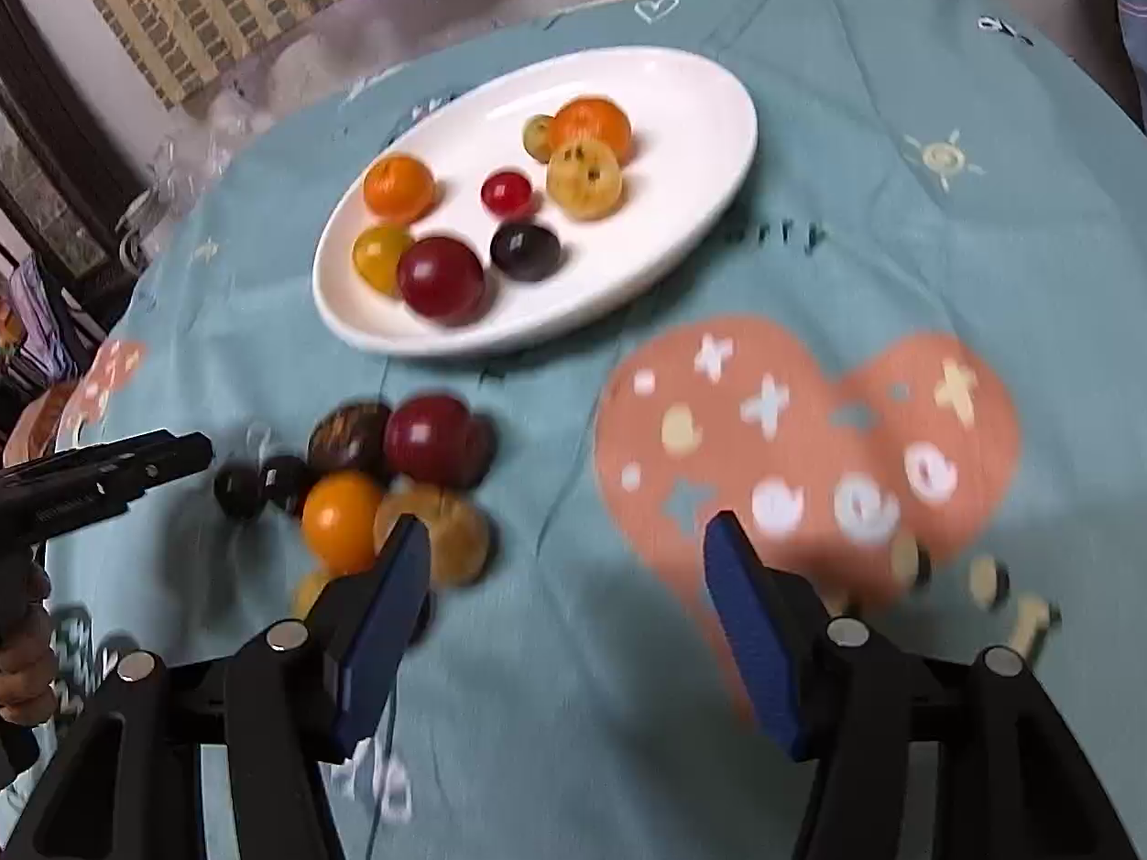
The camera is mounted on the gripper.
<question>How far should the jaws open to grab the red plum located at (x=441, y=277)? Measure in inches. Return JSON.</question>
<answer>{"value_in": 1.6}</answer>
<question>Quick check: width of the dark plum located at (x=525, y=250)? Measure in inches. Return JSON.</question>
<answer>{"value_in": 1.3}</answer>
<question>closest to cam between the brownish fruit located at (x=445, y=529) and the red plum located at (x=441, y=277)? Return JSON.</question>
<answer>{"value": "brownish fruit"}</answer>
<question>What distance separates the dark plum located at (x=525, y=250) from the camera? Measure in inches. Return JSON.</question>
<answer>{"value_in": 9.6}</answer>
